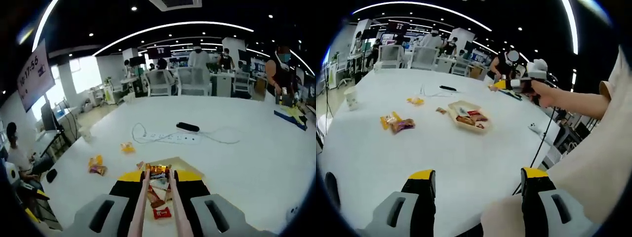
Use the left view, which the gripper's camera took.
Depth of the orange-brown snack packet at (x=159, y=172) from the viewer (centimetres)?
11.7
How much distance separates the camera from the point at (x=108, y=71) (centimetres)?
500.3
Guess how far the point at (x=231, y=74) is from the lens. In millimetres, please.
2130
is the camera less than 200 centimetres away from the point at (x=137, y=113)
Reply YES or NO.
YES
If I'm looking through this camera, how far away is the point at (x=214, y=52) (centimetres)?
431.7
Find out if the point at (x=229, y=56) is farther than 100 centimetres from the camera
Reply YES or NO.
YES
